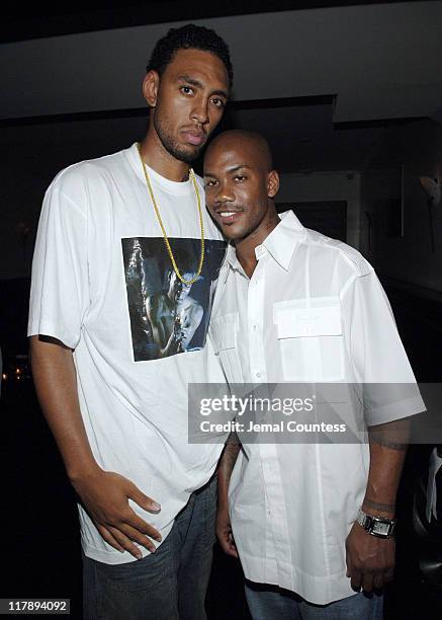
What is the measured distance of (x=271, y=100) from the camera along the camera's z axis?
6.01m

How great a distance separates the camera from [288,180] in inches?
474

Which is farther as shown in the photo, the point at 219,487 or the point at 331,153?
the point at 331,153

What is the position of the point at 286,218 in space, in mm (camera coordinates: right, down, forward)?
(176, -245, 1311)

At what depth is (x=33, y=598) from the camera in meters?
2.14

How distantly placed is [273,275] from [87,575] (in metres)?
0.89

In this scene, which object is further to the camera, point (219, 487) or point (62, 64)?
point (62, 64)

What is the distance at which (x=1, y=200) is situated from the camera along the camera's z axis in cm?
870

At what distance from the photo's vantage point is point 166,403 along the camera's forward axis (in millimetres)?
1173

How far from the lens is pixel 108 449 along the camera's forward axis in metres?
1.15

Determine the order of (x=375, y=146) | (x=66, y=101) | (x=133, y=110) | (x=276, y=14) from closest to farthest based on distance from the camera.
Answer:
(x=276, y=14) → (x=66, y=101) → (x=133, y=110) → (x=375, y=146)

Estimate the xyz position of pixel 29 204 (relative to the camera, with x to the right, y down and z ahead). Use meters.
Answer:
(-3.73, -2.06, 9.57)

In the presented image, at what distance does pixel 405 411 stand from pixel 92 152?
863 centimetres

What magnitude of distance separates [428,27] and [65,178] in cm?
333

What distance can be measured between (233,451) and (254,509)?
0.21m

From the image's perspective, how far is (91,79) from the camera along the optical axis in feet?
13.9

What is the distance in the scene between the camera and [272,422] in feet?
3.97

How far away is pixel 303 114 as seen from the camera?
21.7 feet

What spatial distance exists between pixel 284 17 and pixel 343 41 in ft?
1.77

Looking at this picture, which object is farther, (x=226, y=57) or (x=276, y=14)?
(x=276, y=14)

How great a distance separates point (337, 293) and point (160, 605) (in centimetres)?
86

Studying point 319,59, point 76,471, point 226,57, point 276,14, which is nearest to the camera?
point 76,471

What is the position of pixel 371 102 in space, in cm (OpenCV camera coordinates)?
(151, -207, 491)
